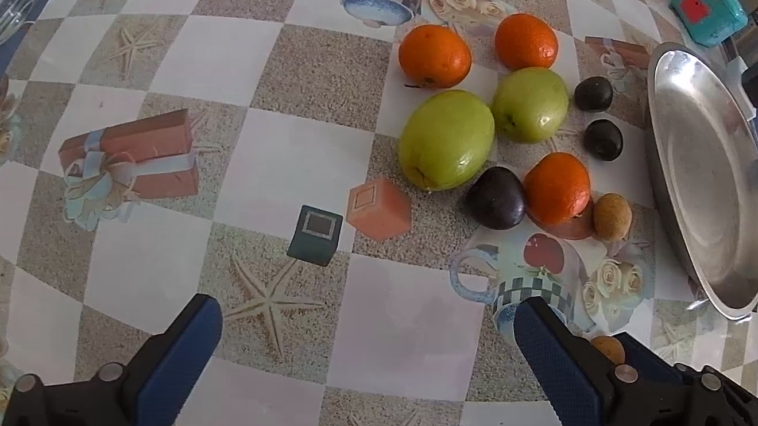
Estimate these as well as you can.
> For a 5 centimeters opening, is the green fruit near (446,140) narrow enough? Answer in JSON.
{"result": true}
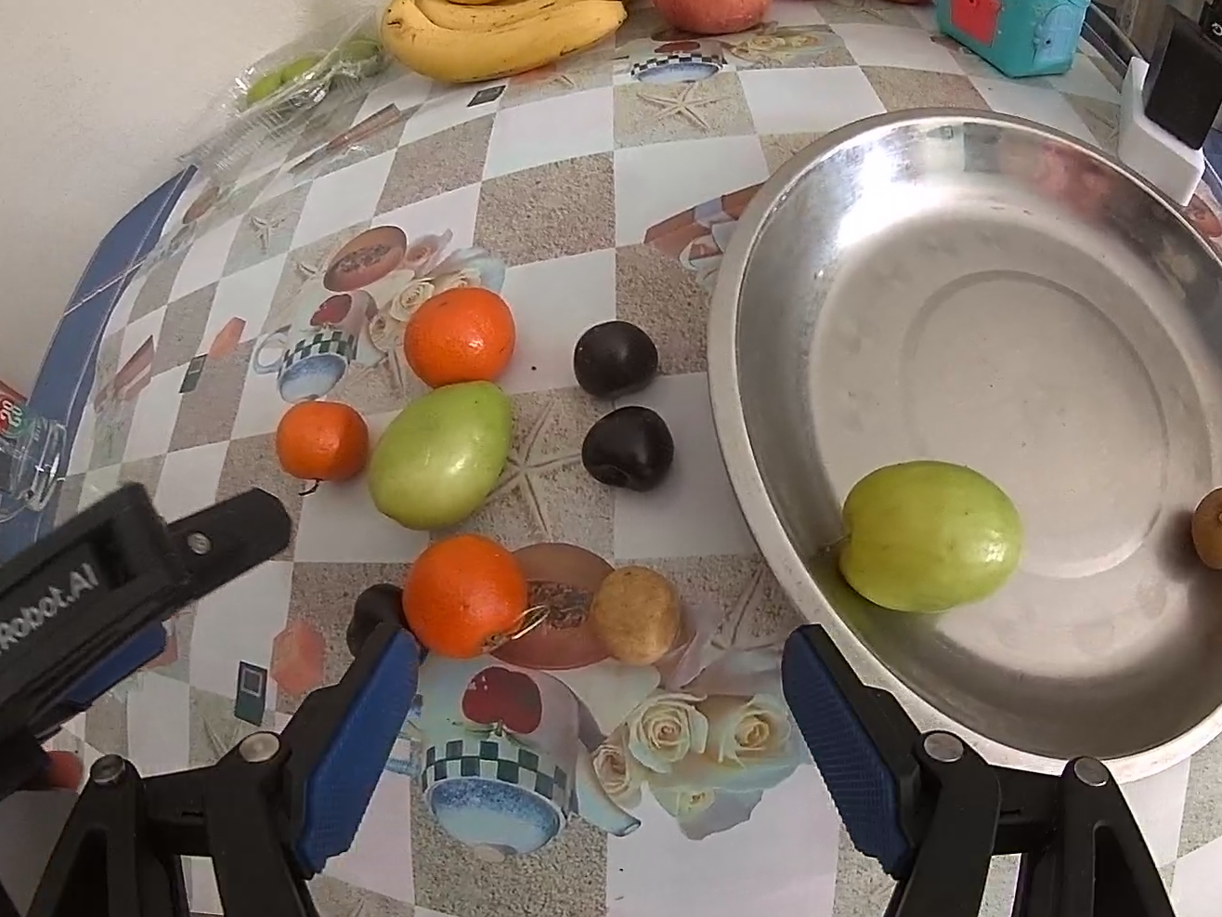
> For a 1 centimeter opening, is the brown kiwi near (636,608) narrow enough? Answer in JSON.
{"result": false}
